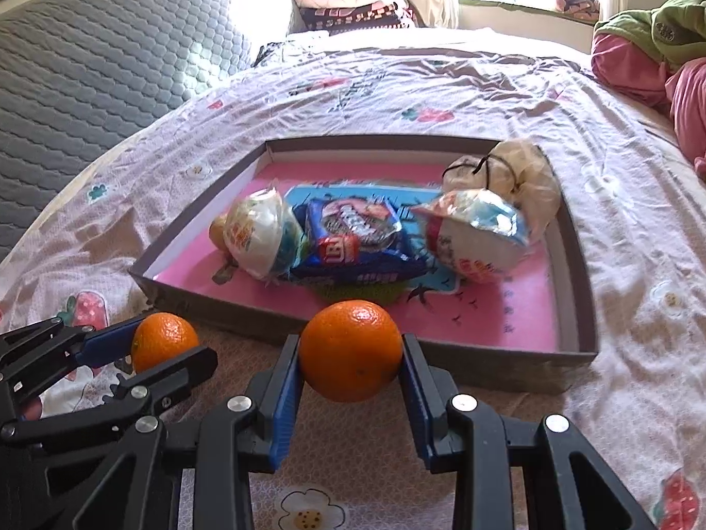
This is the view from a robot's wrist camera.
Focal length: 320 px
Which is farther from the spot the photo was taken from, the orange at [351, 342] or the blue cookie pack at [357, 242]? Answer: the blue cookie pack
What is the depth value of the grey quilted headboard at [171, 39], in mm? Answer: about 700 mm
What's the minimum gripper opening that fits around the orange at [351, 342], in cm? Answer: about 3.6 cm
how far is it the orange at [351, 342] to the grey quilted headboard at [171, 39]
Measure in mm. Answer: about 1116 mm
